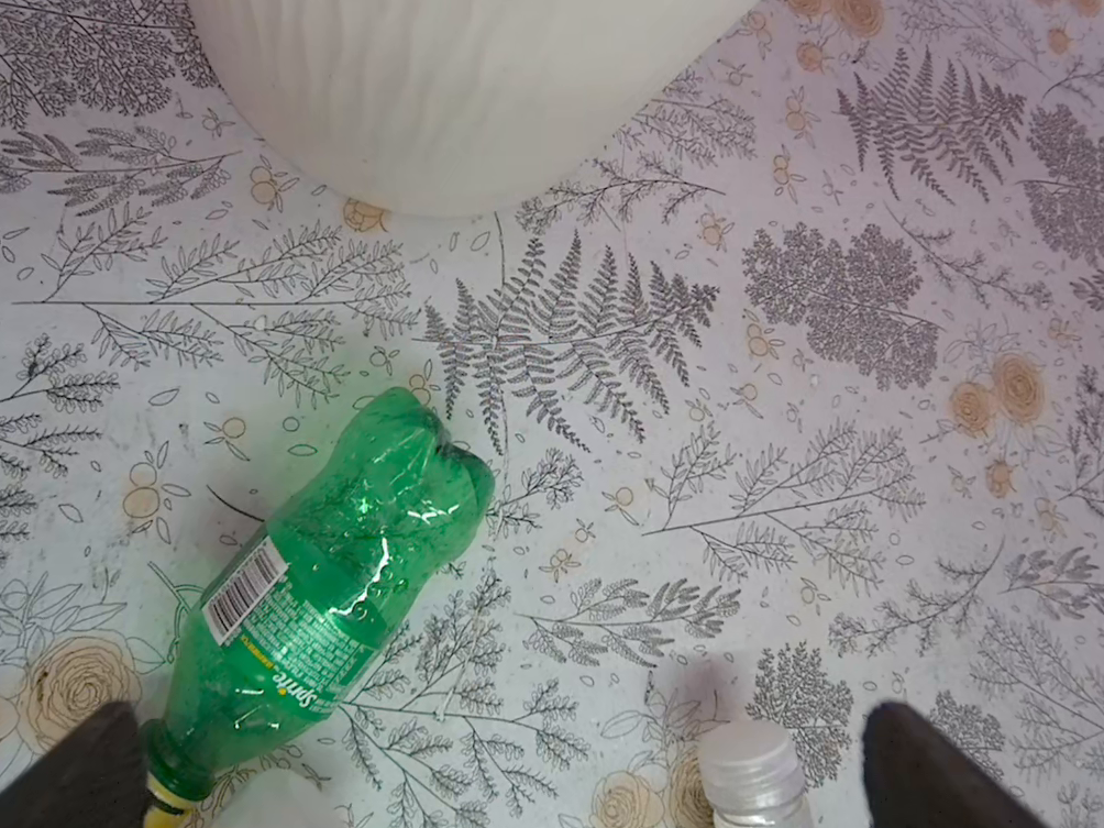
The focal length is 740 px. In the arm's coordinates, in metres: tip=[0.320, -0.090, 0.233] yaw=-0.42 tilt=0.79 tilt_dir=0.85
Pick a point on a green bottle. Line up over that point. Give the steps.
Green bottle: at (317, 587)
Going straight down, the gripper lands at: (362, 626)
Offset right in the picture ≈ -0.015 m
Offset up in the picture ≈ 0.012 m
Picture right, in the arm's axes = (cos(yaw), sin(yaw)) = (cos(-0.42), sin(-0.42)) = (0.913, -0.408)
Picture up, in the arm's axes = (-sin(yaw), cos(yaw)) = (0.408, 0.913)
Move = offset right × picture right + offset up × picture up = -0.015 × (0.913, -0.408) + 0.012 × (0.408, 0.913) = (-0.009, 0.017) m
New position = tip + move = (0.320, -0.090) + (-0.009, 0.017) = (0.311, -0.073) m
Length of the move = √((-0.009)² + 0.017²) = 0.019 m
Lined up already (within 0.02 m)? 0.019 < 0.02, so yes
